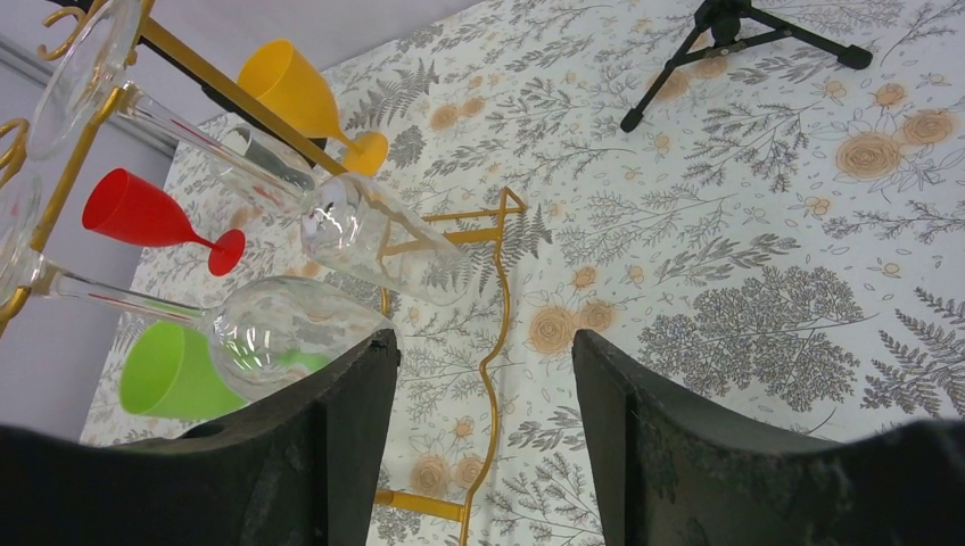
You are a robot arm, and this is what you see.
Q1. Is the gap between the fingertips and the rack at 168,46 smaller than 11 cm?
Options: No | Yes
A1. No

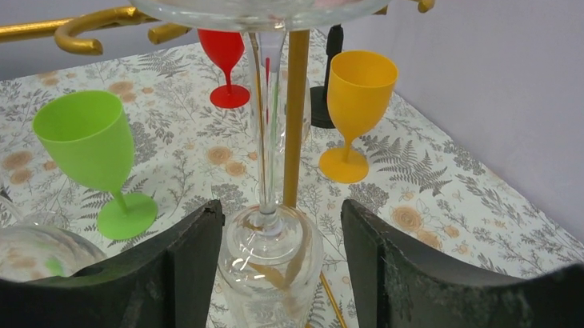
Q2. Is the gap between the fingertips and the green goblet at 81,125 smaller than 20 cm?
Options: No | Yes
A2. No

